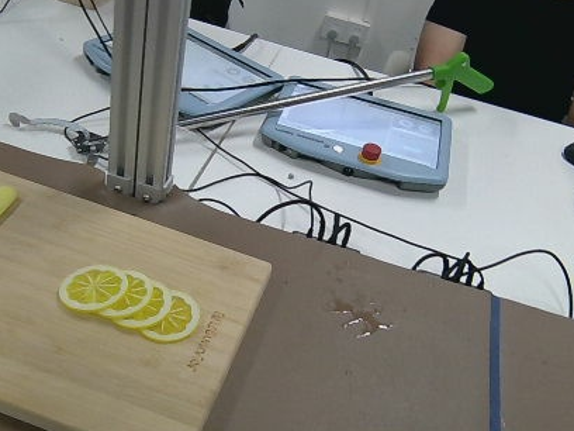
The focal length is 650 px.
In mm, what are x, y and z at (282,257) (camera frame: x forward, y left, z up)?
(677, 5, -43)

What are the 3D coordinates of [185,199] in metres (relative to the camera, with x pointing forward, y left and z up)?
(0.709, 0.111, 0.018)

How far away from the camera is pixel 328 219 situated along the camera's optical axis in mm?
884

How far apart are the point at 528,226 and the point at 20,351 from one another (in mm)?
759

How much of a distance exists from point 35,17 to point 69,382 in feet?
3.040

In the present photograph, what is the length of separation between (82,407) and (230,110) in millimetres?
618

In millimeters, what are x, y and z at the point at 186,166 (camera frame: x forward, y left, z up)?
(946, 146, 71)

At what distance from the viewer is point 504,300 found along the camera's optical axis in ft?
2.267

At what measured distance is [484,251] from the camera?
92.6 centimetres

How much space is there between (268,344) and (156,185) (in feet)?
0.701

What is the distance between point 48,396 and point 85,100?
0.647 metres

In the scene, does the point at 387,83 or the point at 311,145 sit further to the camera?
the point at 387,83

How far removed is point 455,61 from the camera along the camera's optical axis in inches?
45.50

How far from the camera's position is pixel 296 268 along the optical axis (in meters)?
0.668

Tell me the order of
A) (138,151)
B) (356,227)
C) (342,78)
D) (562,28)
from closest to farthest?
(138,151), (356,227), (342,78), (562,28)

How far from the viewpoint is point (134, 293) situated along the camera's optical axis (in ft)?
1.837

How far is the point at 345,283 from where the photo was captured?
664 millimetres

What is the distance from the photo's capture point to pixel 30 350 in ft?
1.671

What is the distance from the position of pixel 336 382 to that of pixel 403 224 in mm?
410

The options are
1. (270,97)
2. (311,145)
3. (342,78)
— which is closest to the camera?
(311,145)

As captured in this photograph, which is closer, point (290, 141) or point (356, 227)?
point (356, 227)

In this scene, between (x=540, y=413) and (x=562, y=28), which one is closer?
(x=540, y=413)

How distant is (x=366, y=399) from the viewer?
0.558 metres
